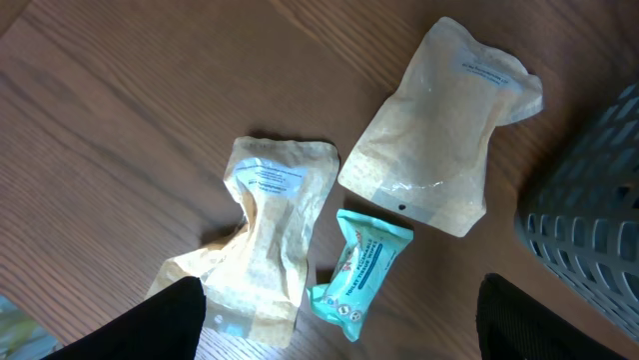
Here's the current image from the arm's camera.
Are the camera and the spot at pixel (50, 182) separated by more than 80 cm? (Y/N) N.
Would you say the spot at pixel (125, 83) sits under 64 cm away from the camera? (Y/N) Y.
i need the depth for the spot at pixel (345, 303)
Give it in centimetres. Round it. The spot at pixel (345, 303) sits about 32 cm away.
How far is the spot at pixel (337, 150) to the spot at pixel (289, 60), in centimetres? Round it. I get 12 cm.
